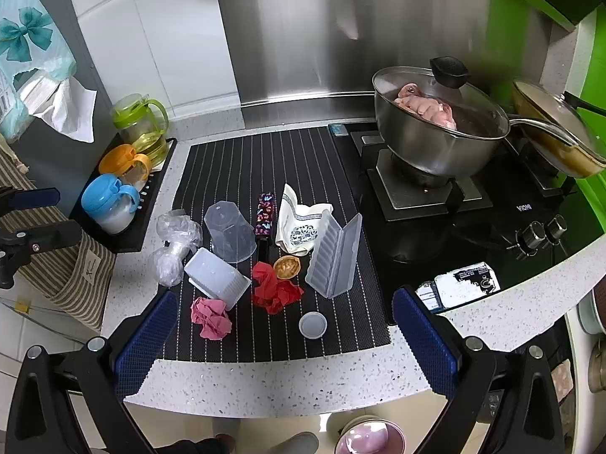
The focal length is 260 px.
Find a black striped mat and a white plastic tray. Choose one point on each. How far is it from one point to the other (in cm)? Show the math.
Black striped mat: pixel (267, 156), depth ≈ 48.5 cm
White plastic tray: pixel (217, 277), depth ≈ 30.0 cm
Gap in the image plane ≈ 19.6 cm
Depth gap = 48.5 − 30.0 = 18.5 cm
Total distance = √(gap in the image plane² + depth gap²) = √(19.6² + 18.5²) = 27.0 cm
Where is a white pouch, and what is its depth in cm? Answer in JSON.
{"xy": [298, 223], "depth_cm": 36.9}
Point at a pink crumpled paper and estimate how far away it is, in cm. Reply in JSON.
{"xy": [212, 317], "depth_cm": 26.5}
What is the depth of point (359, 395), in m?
0.230
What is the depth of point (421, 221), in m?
0.350
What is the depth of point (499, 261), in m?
0.289
